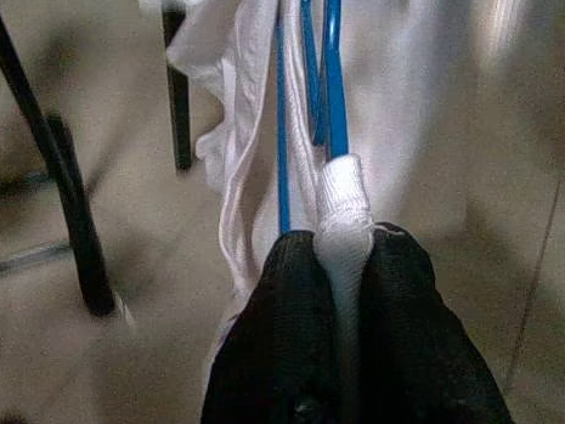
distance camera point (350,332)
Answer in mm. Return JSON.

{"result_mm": 73}

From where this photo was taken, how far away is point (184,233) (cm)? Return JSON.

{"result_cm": 85.1}

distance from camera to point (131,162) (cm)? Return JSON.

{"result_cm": 91.0}

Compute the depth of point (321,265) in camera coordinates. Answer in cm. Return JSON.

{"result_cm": 7.9}

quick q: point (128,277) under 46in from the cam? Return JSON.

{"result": true}

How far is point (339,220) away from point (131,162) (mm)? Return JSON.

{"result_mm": 883}

